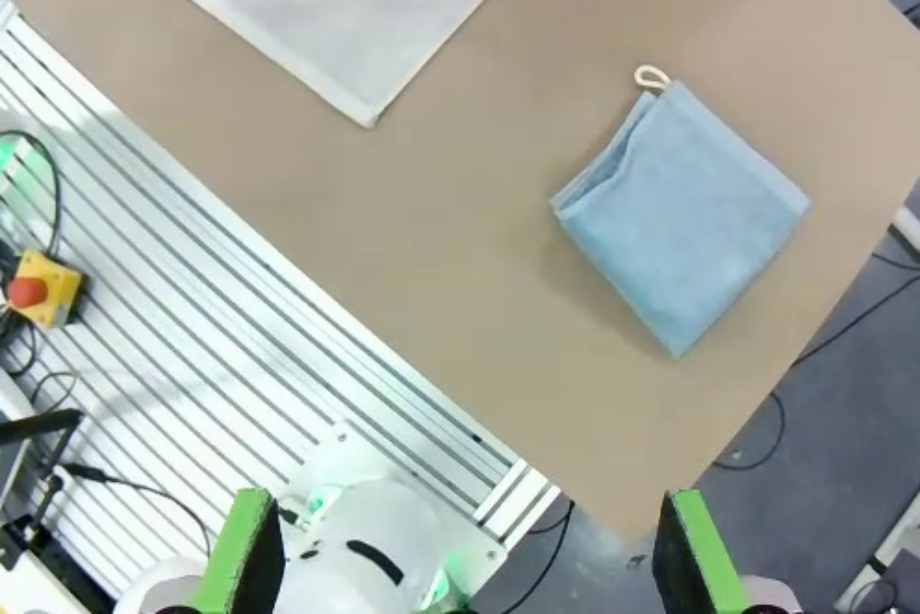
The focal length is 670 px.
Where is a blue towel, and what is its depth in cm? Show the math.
Location: (679, 212)
Edge pixels: (601, 152), (749, 282)
Span in the image = sqrt((749 - 601)^2 + (282 - 152)^2) = 197 px
Real span: about 16.9 cm
Depth = focal length * real span / span in the image = 670 * 16.9 / 197 = 57.5 cm
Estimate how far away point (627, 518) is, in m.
0.577
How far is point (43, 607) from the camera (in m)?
0.708
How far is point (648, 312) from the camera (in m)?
0.547
